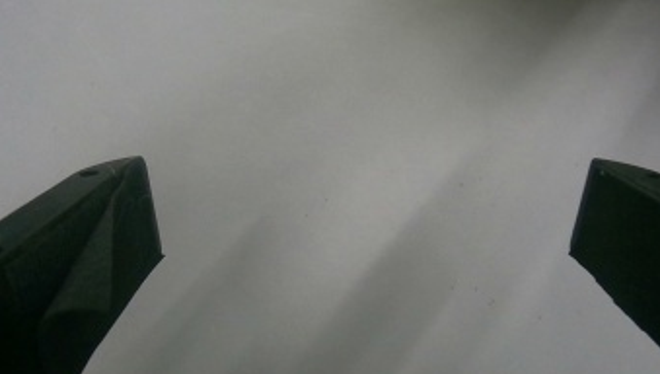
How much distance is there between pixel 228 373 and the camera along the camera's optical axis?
11.0 cm

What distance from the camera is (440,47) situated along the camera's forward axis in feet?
0.504

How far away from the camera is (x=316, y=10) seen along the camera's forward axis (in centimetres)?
15.1

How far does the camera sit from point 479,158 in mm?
141

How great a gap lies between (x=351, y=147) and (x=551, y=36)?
97mm

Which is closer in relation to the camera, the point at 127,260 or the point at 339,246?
the point at 127,260

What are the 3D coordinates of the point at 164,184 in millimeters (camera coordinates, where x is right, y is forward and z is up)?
(-47, 123, 1)

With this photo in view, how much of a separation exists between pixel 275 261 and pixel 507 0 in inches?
5.33

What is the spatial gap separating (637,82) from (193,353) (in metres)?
0.186

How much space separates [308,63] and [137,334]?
96 millimetres

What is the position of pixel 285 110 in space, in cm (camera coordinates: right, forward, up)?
(-1.4, 13.7, 2.5)

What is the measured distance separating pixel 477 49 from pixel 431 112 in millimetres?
34

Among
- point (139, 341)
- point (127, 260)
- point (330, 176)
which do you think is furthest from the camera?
point (330, 176)

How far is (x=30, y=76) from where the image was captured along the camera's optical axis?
128 mm

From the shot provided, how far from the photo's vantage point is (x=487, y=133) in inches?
5.71

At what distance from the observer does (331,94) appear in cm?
14.1

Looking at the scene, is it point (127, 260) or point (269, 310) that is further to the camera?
point (269, 310)

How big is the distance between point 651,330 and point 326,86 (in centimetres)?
10.8

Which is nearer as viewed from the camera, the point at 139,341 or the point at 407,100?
the point at 139,341

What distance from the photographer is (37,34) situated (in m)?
0.133

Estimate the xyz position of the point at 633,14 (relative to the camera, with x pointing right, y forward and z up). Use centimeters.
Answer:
(12.8, 17.4, 7.3)

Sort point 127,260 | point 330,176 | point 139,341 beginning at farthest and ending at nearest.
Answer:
point 330,176 > point 139,341 > point 127,260

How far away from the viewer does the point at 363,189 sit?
0.132 meters
